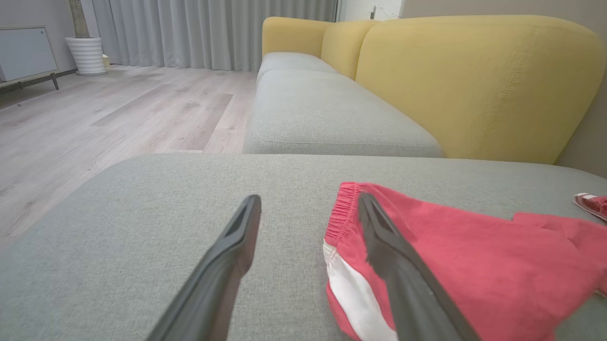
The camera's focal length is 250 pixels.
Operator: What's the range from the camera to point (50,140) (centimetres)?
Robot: 126.4 centimetres
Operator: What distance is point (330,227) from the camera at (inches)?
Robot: 8.3 inches
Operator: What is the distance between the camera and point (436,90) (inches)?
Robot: 31.7 inches
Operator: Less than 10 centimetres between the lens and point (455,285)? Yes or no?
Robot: no
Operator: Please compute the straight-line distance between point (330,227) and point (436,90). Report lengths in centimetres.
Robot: 79.1 centimetres
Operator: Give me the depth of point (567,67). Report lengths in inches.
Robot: 21.4 inches
